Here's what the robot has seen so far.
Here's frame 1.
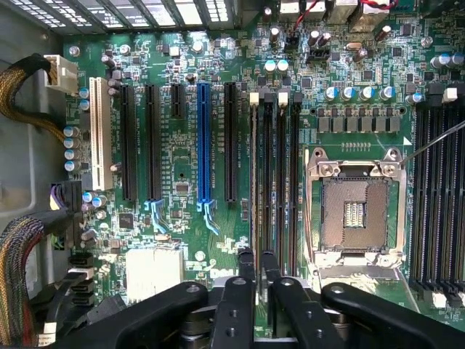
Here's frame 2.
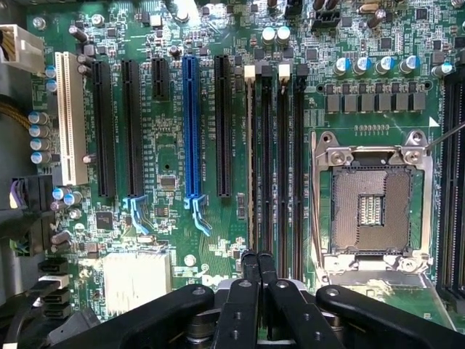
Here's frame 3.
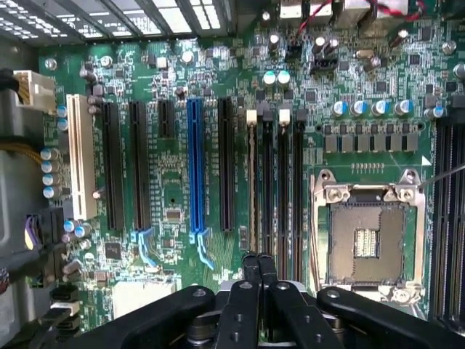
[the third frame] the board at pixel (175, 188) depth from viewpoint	8.1 inches
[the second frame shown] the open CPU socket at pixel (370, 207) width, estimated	1.9 inches
